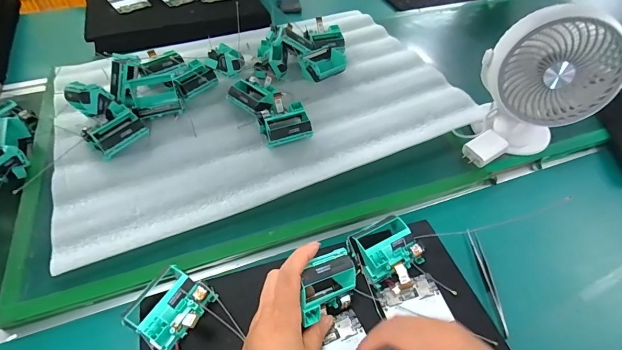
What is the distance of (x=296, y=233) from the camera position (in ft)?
1.39

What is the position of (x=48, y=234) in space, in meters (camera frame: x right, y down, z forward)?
(-0.306, 0.070, 0.408)

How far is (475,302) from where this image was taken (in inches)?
14.93

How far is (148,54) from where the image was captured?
0.60m

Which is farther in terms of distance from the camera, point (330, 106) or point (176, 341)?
point (330, 106)

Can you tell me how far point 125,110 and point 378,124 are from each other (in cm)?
37.1

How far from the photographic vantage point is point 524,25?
1.418ft

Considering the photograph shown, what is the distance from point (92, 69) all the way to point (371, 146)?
0.52 meters

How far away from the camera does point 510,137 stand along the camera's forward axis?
1.685 feet

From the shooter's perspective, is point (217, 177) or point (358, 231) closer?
point (358, 231)

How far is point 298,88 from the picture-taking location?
590 millimetres

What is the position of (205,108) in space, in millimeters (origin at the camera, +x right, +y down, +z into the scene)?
(-168, -105, 554)

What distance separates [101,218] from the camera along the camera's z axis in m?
0.42

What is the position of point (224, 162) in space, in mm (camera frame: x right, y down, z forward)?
(-120, -17, 485)

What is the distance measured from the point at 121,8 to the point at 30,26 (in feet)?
0.91

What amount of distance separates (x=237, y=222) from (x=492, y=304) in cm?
30.7

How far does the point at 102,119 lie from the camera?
0.50 m

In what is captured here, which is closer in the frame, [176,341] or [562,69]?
[176,341]

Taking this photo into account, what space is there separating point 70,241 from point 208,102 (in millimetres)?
275

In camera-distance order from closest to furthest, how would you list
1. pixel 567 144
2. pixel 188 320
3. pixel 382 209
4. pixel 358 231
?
pixel 188 320 < pixel 358 231 < pixel 382 209 < pixel 567 144

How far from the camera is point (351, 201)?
458 millimetres

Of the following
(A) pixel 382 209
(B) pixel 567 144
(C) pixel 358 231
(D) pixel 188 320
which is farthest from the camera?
(B) pixel 567 144

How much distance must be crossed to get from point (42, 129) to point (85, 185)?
169mm
